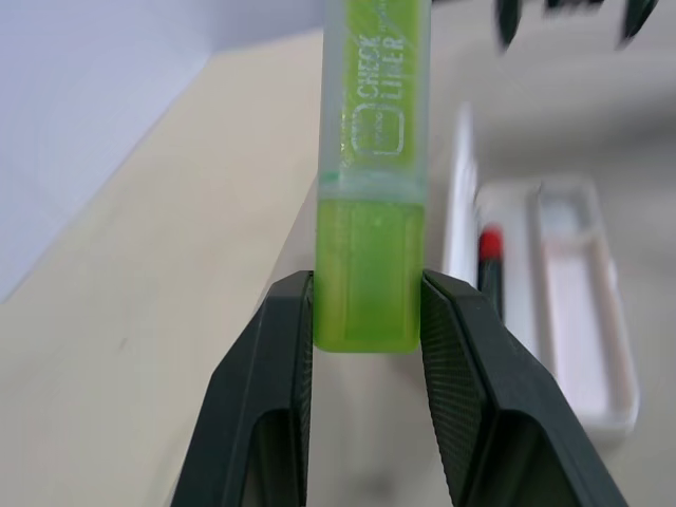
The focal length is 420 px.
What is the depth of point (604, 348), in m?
0.248
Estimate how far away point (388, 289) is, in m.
0.091
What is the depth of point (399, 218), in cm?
9.1
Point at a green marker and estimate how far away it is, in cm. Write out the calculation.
Pixel: (372, 180)
Opposite edges: (318, 174), (426, 177)
Size in pixels = √((426 - 318)² + (177 - 174)²) = 108 px
Actual size ≈ 2.4 cm
Distance = focal length × actual size / size in pixels = 420 × 2.4 / 108 = 9.3 cm
